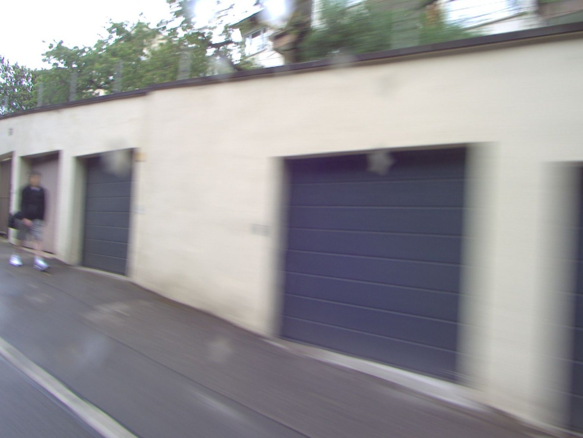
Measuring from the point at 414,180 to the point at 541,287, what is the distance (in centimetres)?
148

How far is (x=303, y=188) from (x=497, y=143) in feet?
7.13

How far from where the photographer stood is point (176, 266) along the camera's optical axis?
18.0 ft

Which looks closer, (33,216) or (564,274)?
(564,274)

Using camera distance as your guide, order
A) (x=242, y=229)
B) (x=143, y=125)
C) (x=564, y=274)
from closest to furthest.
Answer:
(x=564, y=274) → (x=242, y=229) → (x=143, y=125)

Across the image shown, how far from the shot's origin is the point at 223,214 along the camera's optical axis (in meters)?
5.02

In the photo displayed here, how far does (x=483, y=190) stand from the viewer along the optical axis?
338 centimetres

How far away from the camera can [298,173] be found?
4.62 metres

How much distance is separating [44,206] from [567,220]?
8372mm

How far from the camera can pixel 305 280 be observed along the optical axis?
4506mm

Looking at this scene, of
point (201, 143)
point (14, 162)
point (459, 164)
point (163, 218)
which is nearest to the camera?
point (459, 164)

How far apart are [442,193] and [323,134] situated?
58.7 inches

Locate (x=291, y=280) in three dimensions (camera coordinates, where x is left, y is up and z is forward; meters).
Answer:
(0.00, -0.77, 4.64)

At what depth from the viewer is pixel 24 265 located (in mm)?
7041

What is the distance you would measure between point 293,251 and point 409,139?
1.91 metres

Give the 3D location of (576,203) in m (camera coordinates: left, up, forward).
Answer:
(-2.52, 0.13, 3.17)

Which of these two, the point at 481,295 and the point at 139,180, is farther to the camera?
the point at 139,180

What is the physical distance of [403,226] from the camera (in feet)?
12.7

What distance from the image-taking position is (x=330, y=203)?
4.35 metres

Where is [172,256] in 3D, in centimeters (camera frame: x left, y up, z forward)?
(183, -56, 555)

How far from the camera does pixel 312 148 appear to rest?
431 centimetres

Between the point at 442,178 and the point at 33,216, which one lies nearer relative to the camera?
the point at 442,178

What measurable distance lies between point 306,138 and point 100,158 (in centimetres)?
529
